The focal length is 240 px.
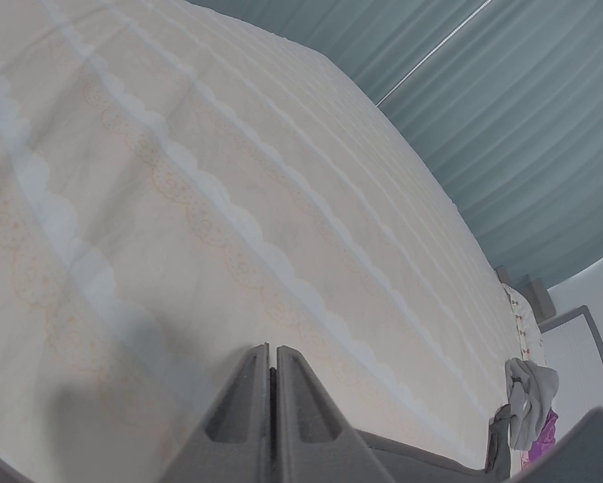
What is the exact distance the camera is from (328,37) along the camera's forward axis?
107.4 centimetres

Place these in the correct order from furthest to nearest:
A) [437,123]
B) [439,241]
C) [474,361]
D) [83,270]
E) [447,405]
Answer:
1. [437,123]
2. [439,241]
3. [474,361]
4. [447,405]
5. [83,270]

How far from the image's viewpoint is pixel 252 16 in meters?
1.15

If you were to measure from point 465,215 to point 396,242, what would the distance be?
1.29 metres

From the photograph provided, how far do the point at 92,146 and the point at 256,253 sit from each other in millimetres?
106

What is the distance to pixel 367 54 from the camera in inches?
41.19

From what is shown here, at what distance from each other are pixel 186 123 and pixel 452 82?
4.507ft

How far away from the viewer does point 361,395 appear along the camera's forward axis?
131 mm

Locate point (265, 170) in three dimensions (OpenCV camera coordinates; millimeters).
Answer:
(-27, -53, 169)

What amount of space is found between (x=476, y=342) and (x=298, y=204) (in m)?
0.39

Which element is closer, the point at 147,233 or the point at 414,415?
the point at 147,233

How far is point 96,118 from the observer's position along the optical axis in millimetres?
93

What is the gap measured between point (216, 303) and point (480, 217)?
5.055 ft

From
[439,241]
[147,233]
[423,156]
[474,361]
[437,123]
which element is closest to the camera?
[147,233]

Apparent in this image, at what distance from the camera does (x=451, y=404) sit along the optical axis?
198 millimetres

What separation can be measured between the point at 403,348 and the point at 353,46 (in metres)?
1.46

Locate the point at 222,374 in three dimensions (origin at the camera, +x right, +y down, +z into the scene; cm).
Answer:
(-3.2, 5.6, 8.8)

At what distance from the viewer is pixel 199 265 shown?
4.06 inches

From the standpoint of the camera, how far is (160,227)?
9.7 centimetres

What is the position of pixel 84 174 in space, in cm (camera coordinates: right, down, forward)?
(-9.9, -3.1, 7.9)

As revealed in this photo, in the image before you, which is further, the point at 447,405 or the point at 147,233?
the point at 447,405

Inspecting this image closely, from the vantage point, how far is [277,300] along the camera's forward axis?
0.12 meters
